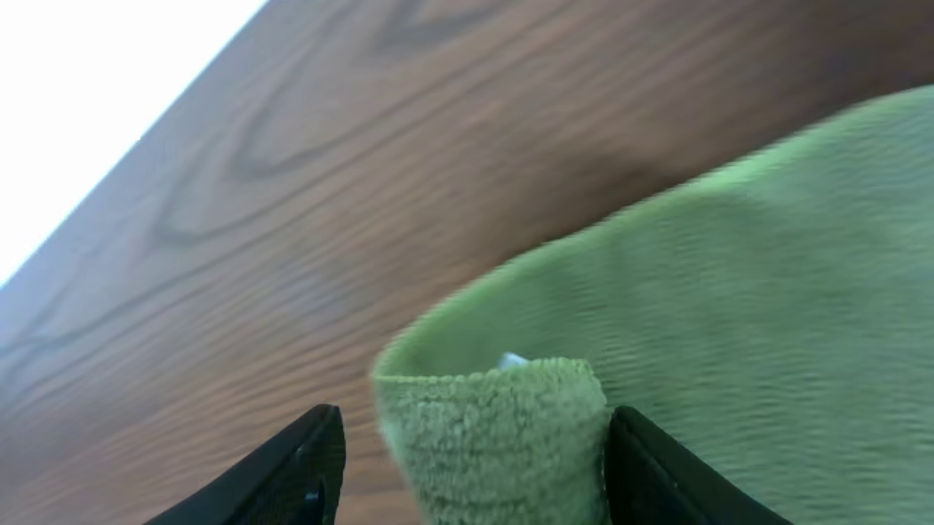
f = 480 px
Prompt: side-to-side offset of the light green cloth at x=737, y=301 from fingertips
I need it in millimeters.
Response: 61 millimeters right or so.

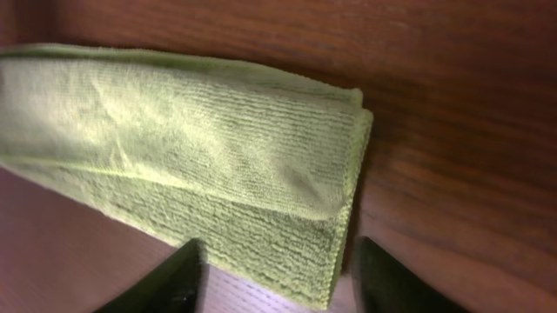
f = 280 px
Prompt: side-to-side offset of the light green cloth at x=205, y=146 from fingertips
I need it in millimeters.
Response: 34 millimeters left or so.

